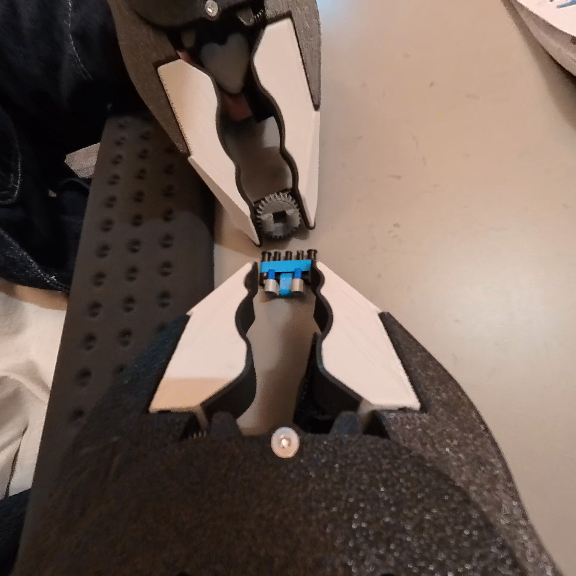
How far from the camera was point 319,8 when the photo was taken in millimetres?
249

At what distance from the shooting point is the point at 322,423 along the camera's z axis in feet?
0.44

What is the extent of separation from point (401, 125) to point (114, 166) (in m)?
0.23

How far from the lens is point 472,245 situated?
0.480 feet

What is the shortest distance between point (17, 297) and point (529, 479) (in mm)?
347

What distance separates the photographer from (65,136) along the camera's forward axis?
0.28 m

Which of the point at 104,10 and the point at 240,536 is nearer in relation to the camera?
the point at 240,536

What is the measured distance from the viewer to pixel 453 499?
0.04 meters

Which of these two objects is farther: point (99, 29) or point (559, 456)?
point (99, 29)

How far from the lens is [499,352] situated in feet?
0.42

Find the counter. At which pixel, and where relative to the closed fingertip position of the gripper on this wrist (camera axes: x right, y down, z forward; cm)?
(436, 187), offset (10.1, -5.3, 1.0)

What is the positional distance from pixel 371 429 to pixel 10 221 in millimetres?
265

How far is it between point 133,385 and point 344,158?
7.64 inches

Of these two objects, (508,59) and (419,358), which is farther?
(508,59)

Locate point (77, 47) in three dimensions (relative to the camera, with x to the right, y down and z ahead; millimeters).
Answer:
(-175, -200, 201)

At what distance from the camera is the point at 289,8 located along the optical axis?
11.6 centimetres

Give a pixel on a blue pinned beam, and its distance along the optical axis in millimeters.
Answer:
(285, 268), 153 millimeters

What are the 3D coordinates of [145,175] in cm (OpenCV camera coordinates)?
(-11.3, -9.0, 19.2)

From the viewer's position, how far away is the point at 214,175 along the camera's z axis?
0.14 metres
